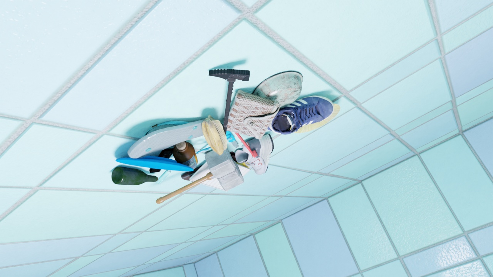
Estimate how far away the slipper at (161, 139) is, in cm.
97.7
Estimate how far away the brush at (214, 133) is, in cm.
102.9
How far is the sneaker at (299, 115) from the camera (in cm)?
107.2
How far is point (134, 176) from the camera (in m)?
1.125
